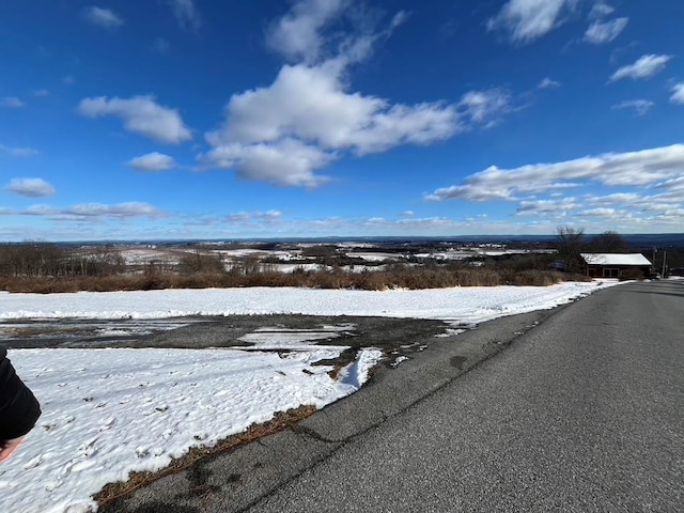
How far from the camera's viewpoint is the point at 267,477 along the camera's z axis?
11.2 ft

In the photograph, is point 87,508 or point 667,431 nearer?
point 87,508

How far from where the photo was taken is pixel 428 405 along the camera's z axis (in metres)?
5.11

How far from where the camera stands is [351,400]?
529 cm

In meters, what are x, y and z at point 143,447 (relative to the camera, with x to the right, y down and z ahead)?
(-2.03, 1.95, 3.90)

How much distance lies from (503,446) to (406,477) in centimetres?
127

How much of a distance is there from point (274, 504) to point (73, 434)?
8.76ft

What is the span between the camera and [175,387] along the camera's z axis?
578 centimetres

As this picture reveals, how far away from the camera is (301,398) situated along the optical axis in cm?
532

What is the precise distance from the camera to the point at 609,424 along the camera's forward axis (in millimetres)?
4586

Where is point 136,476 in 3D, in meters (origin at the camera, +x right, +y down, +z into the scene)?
(-1.84, 1.96, 3.40)

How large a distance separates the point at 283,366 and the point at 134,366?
2861 mm

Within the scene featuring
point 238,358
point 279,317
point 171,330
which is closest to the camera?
point 238,358

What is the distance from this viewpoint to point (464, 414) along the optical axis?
482cm

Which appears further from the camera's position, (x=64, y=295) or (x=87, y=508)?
(x=64, y=295)

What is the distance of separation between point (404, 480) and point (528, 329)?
9407 millimetres

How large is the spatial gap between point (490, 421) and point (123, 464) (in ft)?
13.1

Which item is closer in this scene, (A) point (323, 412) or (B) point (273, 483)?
(B) point (273, 483)

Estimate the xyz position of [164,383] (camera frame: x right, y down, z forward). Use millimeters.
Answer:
(-2816, 2004, 6027)

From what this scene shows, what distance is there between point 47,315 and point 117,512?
17070 mm

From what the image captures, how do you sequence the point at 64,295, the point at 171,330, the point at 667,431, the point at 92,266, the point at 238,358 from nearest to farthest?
the point at 667,431 < the point at 238,358 < the point at 171,330 < the point at 64,295 < the point at 92,266

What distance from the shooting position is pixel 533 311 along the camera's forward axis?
1650 cm

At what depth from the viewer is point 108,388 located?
5.80 meters
